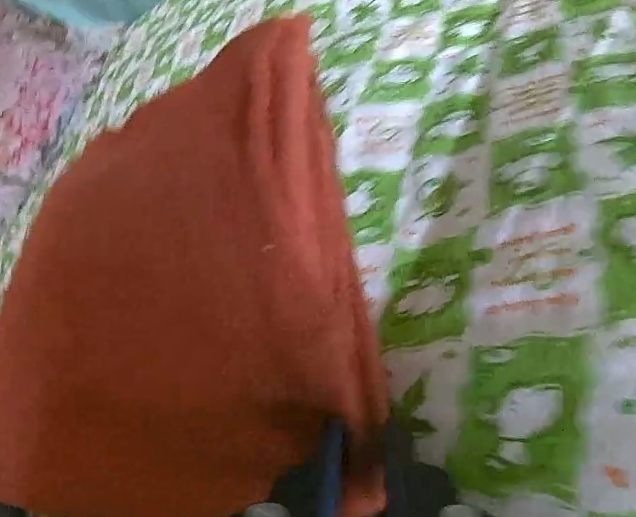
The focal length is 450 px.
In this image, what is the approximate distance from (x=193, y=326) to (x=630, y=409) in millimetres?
141

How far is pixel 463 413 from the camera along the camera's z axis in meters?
0.113

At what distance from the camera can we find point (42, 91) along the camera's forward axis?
53.5cm

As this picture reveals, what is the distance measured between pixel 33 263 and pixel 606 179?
0.274m

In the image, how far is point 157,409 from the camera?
148 mm

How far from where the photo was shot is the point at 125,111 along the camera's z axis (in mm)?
457

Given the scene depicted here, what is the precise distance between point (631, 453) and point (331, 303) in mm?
101

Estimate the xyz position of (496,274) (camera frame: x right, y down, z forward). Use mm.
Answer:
(57, 4, 136)

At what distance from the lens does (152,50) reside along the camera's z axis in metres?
0.472

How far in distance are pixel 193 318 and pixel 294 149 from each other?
8.0cm

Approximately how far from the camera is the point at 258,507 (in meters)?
0.076

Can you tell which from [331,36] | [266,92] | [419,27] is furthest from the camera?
[331,36]

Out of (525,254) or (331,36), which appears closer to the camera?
(525,254)

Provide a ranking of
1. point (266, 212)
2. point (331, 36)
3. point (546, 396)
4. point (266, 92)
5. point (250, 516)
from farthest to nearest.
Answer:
point (331, 36)
point (266, 92)
point (266, 212)
point (546, 396)
point (250, 516)

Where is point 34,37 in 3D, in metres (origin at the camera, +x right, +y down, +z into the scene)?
(-0.473, -0.381, 0.558)

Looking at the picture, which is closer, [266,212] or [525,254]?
[525,254]

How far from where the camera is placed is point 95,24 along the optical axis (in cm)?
58.5

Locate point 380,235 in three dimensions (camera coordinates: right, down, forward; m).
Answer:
(0.026, -0.010, 0.184)

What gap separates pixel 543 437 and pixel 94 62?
70.9 centimetres

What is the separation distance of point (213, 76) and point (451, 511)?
0.255m

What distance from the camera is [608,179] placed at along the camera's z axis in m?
0.125

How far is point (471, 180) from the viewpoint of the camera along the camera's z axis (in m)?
0.171

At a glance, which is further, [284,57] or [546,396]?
[284,57]
